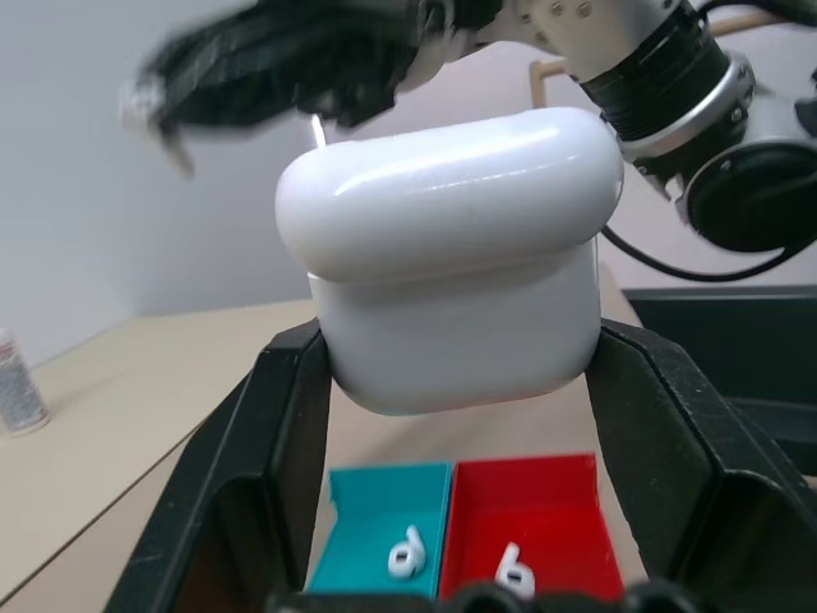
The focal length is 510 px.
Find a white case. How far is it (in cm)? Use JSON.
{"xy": [443, 243], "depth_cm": 7.2}
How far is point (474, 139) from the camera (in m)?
0.071
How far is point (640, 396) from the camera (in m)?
0.073
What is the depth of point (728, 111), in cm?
23.5
